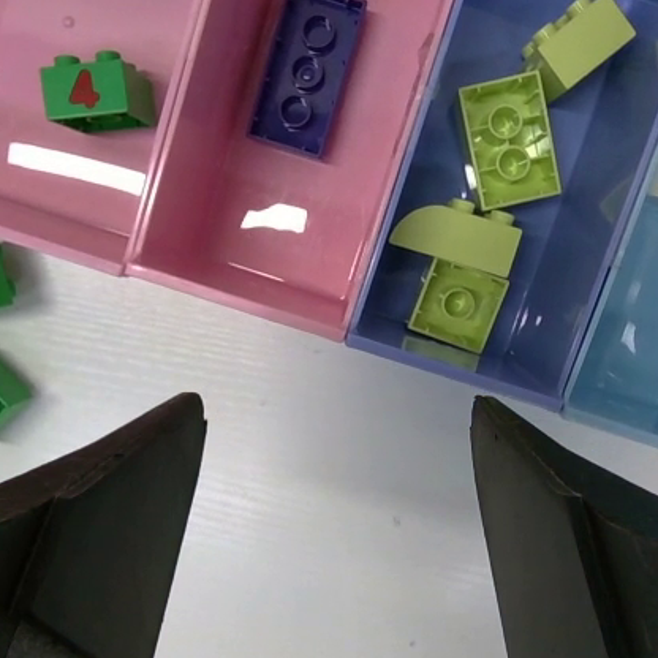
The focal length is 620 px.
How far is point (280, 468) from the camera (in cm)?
28.2
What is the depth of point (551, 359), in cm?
21.9
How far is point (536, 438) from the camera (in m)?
0.11
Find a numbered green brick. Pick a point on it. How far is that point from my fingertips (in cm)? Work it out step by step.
Where the fingertips would meet: pixel (334, 410), depth ≈ 14.9 cm
Numbered green brick: pixel (97, 97), depth ≈ 22.9 cm
Ahead = object depth − fingertip depth = 22.9 − 14.9 = 8.0 cm
Right of the fingertips ≈ -9.1 cm
Down from the fingertips ≈ -10.6 cm
Distance = √(ahead² + right² + down²) = √(8.0² + (-9.1)² + (-10.6)²) = 16.1 cm
